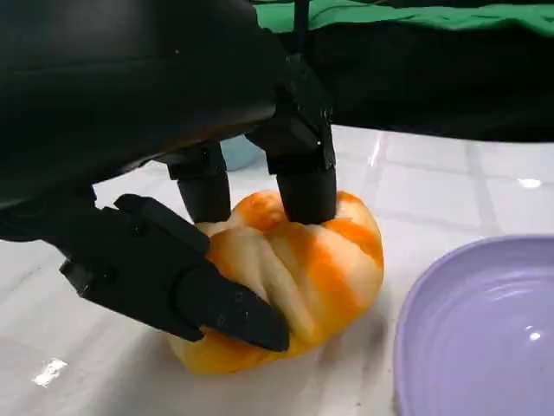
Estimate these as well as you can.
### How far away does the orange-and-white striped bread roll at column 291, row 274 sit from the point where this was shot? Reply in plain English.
Estimated at 131mm.

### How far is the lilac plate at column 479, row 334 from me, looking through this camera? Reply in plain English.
Looks like 164mm.

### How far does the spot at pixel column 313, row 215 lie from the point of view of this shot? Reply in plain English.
Around 143mm.

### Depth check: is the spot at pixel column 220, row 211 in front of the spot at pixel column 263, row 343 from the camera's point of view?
no

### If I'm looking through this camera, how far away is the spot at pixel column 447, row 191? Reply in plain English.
Its depth is about 303mm.

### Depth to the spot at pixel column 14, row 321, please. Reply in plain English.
178mm from the camera.

